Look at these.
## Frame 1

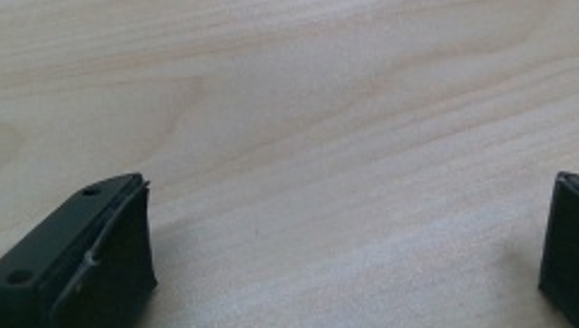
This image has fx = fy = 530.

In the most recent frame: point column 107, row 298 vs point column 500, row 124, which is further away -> Point column 500, row 124 sits farther back.
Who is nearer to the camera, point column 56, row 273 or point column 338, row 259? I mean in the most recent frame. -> Point column 56, row 273 is the nearer one.
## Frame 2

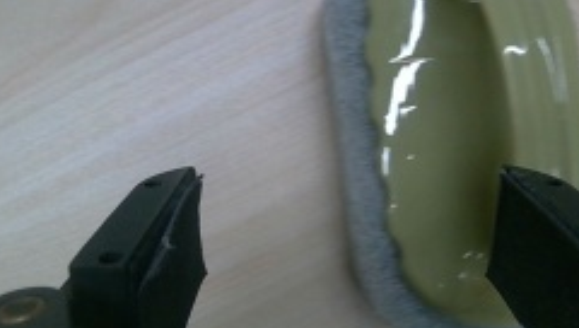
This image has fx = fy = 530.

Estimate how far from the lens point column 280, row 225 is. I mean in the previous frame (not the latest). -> 4 inches or so.
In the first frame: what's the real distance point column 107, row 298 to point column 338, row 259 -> About 2 inches, straight-line.
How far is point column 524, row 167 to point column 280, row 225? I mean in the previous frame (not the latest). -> Just about 2 inches.
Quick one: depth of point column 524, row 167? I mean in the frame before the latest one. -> Looks like 4 inches.
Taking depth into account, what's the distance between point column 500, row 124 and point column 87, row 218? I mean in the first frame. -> The distance is about 4 inches.
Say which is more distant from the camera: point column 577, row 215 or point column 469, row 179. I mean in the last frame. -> Point column 469, row 179.
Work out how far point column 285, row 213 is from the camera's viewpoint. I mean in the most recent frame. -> Point column 285, row 213 sits about 7 inches away.
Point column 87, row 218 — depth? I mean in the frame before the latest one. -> 3 inches or so.
